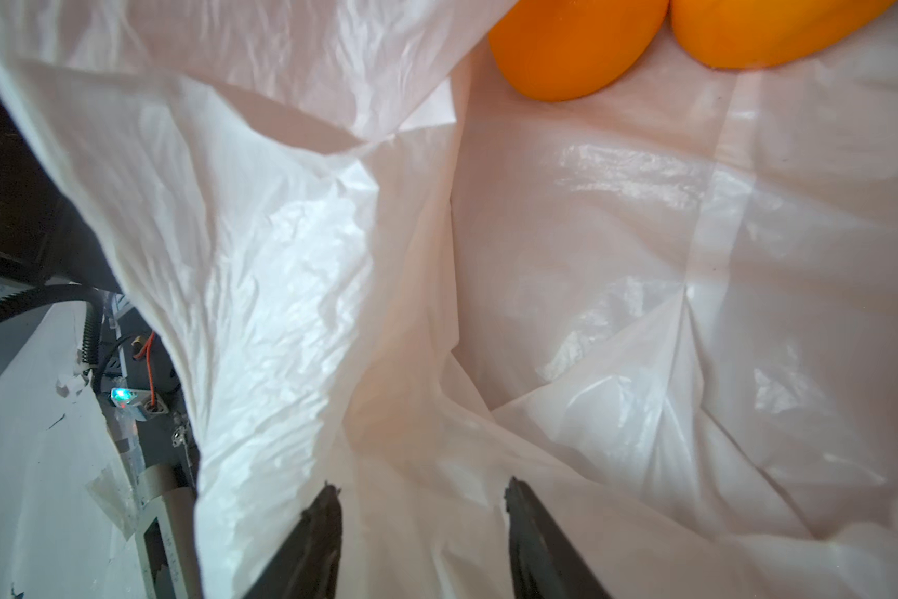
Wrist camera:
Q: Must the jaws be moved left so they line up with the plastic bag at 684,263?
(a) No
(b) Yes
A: (a)
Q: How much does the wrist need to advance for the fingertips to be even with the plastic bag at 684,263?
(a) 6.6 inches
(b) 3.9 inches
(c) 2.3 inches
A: (c)
